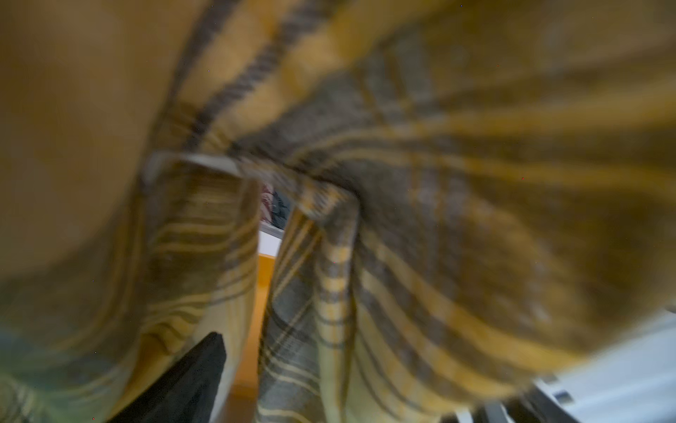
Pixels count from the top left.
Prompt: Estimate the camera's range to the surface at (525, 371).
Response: 6.7 cm

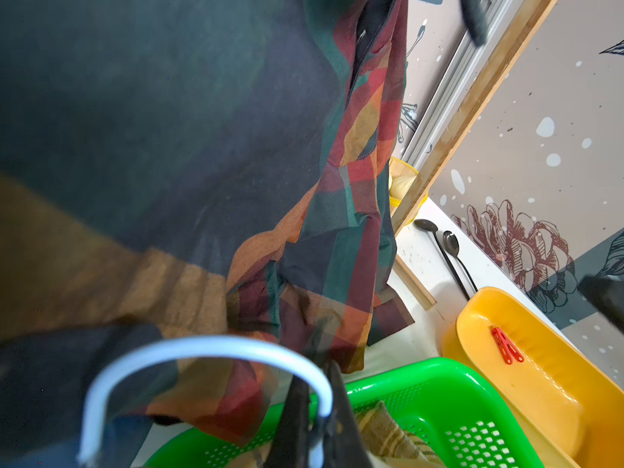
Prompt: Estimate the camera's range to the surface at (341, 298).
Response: 36.6 cm

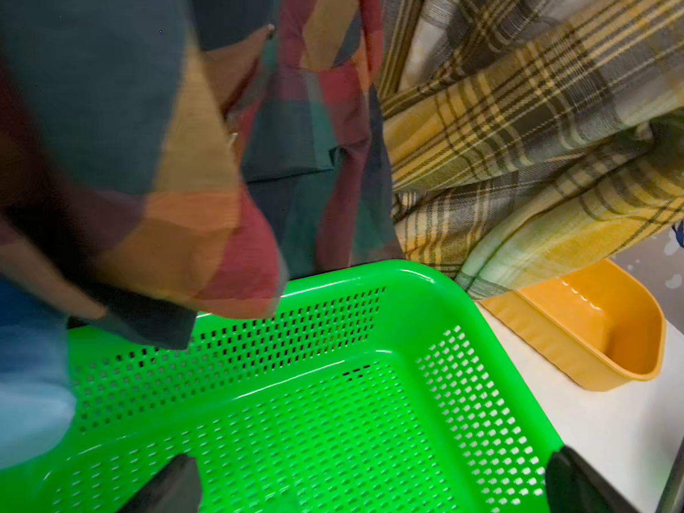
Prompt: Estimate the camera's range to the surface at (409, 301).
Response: 35.7 cm

